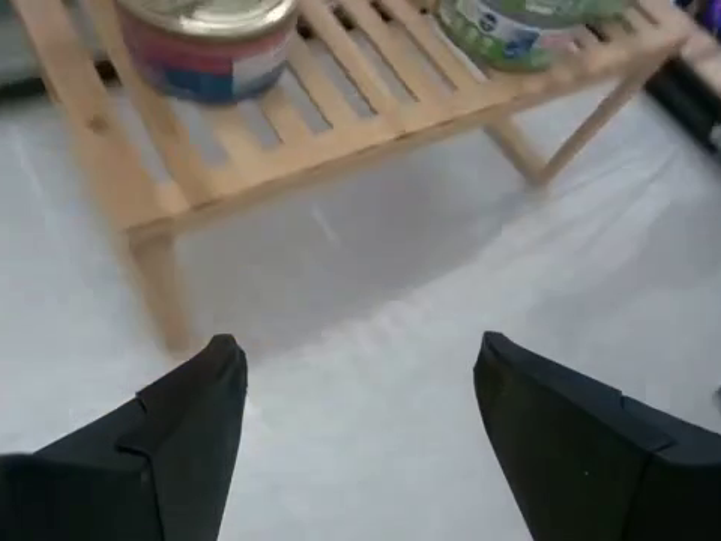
The TCP must translate sideways to align with the can seen at (208, 47), by 55 mm left.
Counting only the direction the gripper points, the can seen at (208, 47) is ahead of the jaw tips by 128 mm.
In the wrist camera frame, the gripper points at the can seen at (208, 47) by going up.
